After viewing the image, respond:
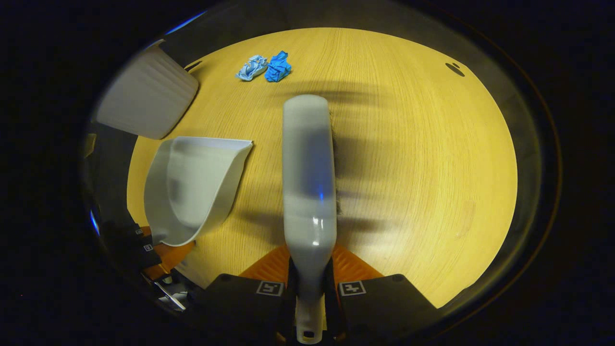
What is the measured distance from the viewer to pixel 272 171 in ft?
0.57

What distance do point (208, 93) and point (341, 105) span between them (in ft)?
0.90

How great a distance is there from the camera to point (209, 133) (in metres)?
0.20

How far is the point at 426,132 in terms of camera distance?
13.8 cm

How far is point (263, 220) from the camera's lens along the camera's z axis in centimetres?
16.9

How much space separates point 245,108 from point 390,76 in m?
0.22

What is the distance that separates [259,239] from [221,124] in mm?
196

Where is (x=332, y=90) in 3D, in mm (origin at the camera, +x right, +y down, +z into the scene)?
(31, -126, 165)

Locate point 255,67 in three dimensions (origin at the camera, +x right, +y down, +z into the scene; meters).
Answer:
(-0.090, -0.211, 0.184)

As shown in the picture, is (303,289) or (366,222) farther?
(366,222)

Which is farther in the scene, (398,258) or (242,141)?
(242,141)

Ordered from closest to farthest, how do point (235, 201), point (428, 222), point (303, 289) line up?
1. point (303, 289)
2. point (428, 222)
3. point (235, 201)

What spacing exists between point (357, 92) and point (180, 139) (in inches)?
12.49

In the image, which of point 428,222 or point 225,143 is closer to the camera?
point 428,222

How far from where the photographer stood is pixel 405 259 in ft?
0.42

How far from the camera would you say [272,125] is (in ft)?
0.58

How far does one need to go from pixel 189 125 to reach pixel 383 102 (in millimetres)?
337

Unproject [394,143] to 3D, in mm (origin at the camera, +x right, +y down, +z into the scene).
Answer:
(95, -42, 147)

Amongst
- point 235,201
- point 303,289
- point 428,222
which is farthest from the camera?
point 235,201

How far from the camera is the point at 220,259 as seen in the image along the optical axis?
177 millimetres

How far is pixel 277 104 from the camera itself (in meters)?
0.18

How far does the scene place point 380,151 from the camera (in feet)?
0.49

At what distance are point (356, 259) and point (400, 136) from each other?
149 millimetres
